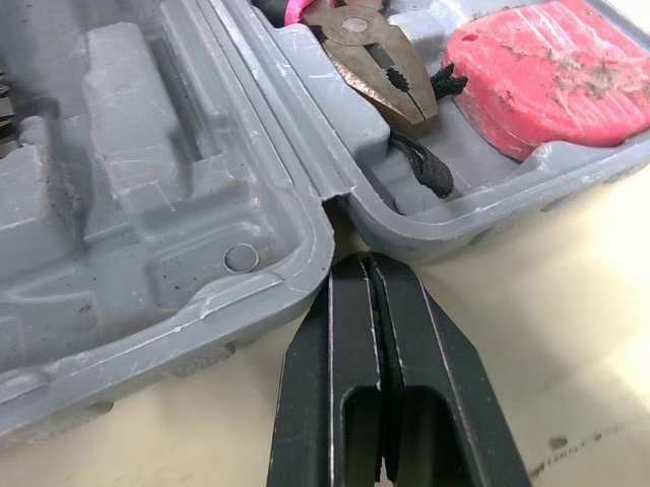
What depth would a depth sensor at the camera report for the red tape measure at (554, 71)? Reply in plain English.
The camera is 0.111 m from the red tape measure at (554, 71).

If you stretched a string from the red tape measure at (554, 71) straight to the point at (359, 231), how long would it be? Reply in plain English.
The distance is about 0.073 m.

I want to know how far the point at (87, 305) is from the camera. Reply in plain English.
It's roughly 0.089 m from the lens.

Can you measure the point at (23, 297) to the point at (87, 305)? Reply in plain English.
Best guess: 0.014 m.

